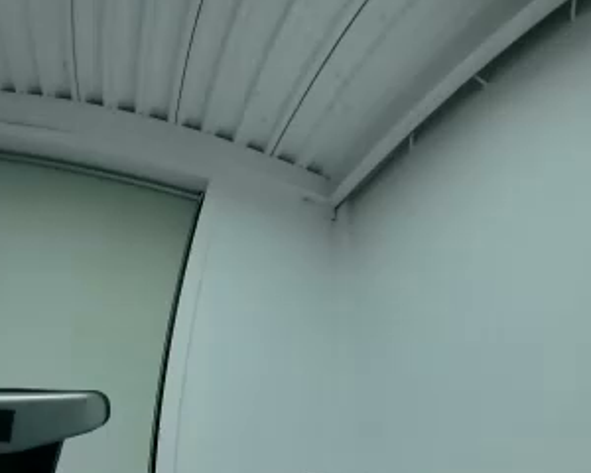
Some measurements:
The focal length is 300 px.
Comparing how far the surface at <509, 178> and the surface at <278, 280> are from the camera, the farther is the surface at <278, 280>.
